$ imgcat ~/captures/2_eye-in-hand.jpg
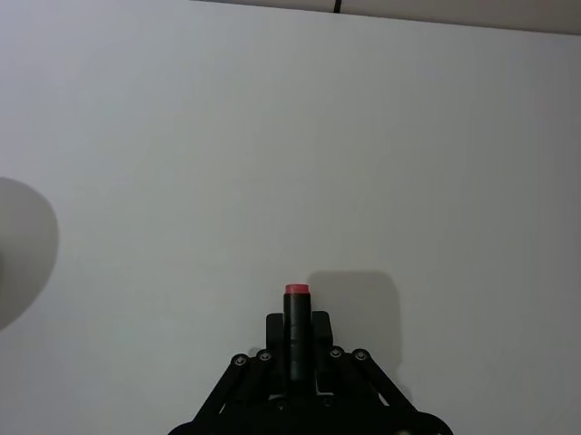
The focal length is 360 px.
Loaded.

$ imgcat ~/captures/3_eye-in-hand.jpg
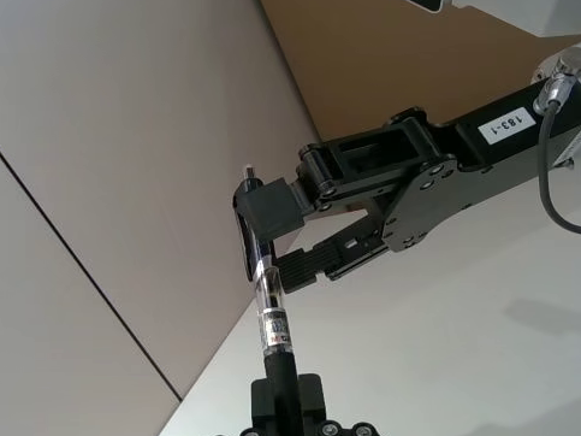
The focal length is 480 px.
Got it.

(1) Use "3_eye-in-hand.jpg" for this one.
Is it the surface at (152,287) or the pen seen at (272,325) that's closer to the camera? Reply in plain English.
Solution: Of the two, the surface at (152,287) and the pen seen at (272,325), the one nearest the camera is the pen seen at (272,325).
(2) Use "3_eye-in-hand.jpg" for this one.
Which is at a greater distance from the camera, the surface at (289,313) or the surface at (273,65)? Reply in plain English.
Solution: Comparing the surface at (289,313) with the surface at (273,65), the object at greater depth is the surface at (273,65).
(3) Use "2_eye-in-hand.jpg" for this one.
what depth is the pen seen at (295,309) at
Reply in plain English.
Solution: Along the camera's viewing axis, the pen seen at (295,309) is 155 mm out.
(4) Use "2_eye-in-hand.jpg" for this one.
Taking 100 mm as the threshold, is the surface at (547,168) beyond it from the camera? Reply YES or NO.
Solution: YES
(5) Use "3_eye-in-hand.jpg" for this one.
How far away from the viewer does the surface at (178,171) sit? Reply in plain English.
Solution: Measured from the camera, the surface at (178,171) is 644 mm away.
